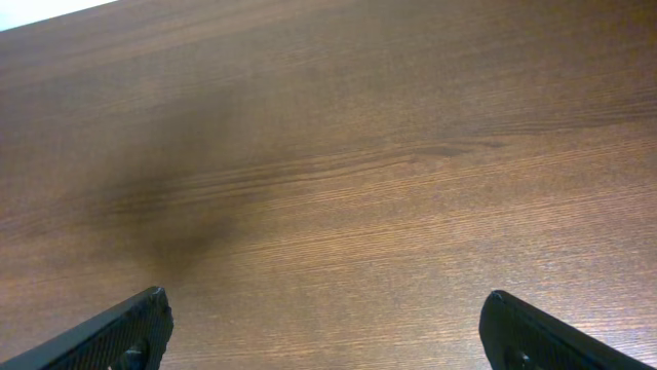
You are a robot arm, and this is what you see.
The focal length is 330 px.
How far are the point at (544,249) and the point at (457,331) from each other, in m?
They're about 0.12 meters apart.
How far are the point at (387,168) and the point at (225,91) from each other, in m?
They're about 0.25 meters apart.
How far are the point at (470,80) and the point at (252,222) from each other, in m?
They're about 0.31 meters apart.
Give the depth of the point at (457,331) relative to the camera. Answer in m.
Around 0.30 meters.
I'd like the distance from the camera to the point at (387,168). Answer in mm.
Looks like 379 millimeters.
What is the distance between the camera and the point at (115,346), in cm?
7 centimeters.
